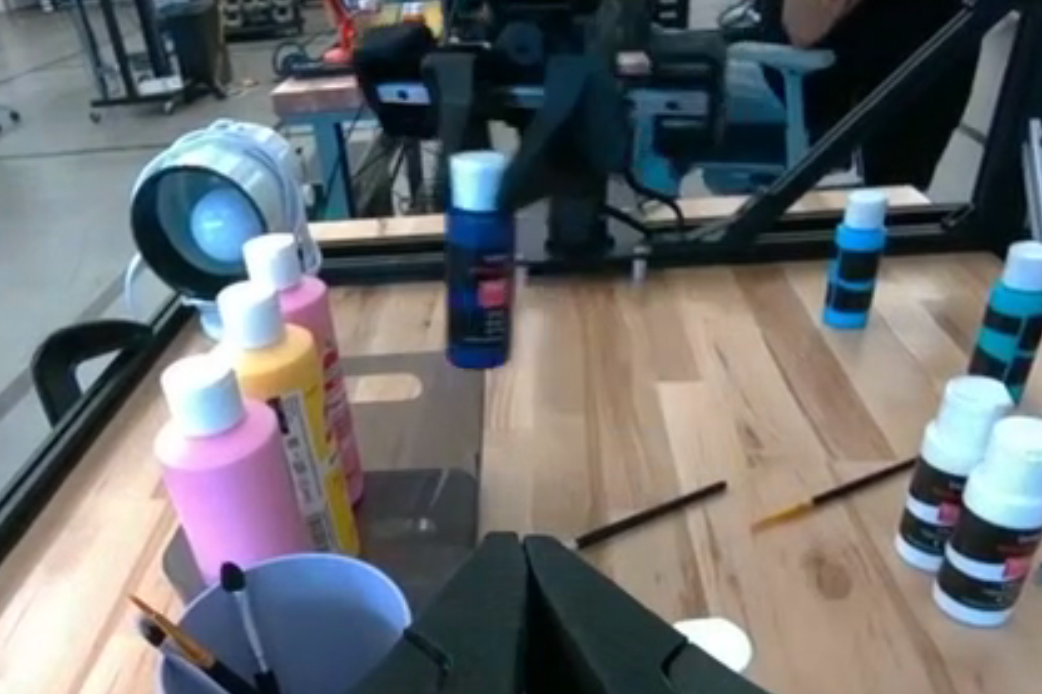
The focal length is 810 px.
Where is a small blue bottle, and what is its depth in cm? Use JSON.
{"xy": [479, 264], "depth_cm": 37.6}
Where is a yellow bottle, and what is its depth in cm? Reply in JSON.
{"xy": [274, 354], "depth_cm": 37.6}
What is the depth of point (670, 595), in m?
0.420
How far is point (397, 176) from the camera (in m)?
2.708
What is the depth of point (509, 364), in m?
0.636
